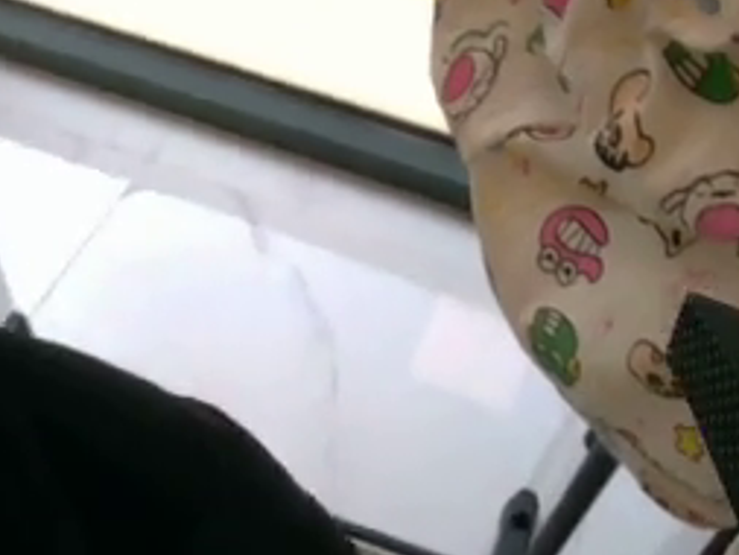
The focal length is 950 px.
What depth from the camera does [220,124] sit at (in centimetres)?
103.4

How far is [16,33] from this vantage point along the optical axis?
104.8 centimetres

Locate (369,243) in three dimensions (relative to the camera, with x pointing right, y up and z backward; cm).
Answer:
(-0.3, 3.3, -97.1)

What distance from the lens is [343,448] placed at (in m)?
0.856

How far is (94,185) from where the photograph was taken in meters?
0.991

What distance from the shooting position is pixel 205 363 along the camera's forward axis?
0.893m

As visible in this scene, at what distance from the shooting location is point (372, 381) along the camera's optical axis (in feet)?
2.924

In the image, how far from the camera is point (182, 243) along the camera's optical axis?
962 millimetres

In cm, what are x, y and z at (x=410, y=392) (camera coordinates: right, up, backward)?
(3.5, -10.8, -88.7)

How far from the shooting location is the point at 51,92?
105.2 centimetres

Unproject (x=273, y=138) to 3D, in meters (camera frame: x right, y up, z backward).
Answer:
(-0.106, 0.148, -1.023)

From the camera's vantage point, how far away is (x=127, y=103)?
3.440 ft
